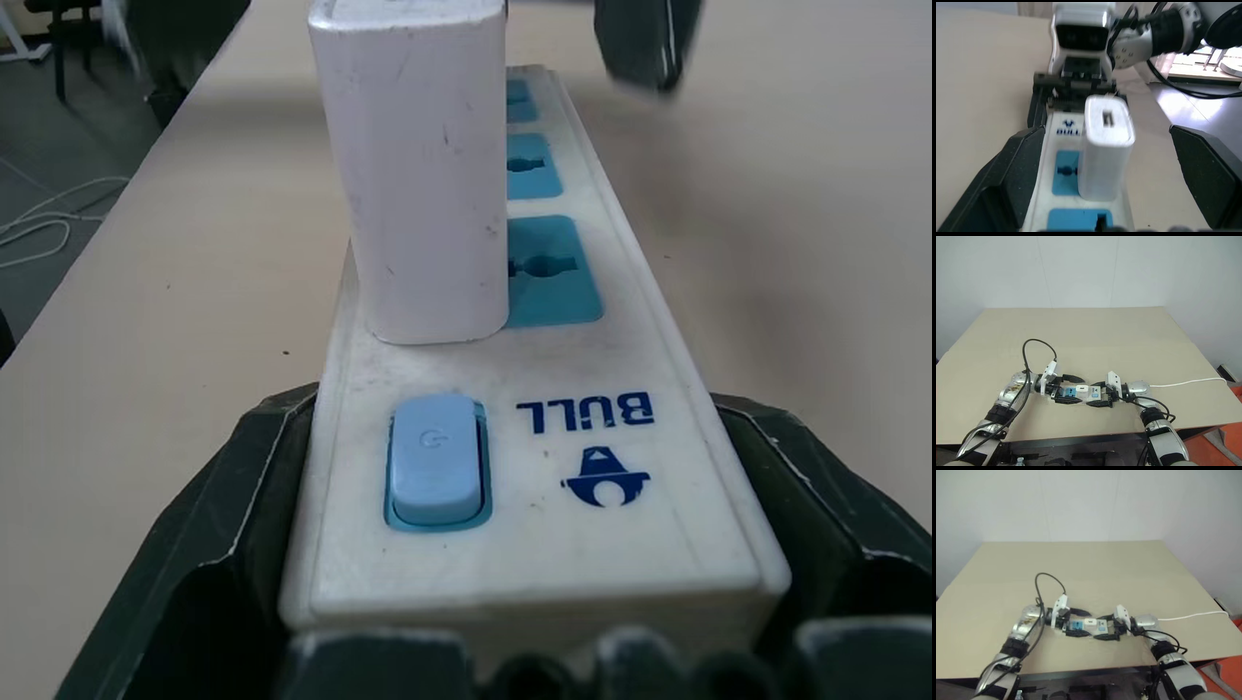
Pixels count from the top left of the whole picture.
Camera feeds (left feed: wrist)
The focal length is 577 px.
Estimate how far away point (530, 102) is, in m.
0.148
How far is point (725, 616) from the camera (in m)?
0.061
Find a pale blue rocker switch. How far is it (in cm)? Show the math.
Position in the image: (433, 457)
Edge pixels: (432, 396), (437, 525)
Size in pixels = √((437 − 432)² + (525 − 396)²) = 129 px
Actual size ≈ 1.6 cm
Depth = focal length × actual size ÷ size in pixels = 577 × 1.6 ÷ 129 = 7.2 cm
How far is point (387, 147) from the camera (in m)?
0.068
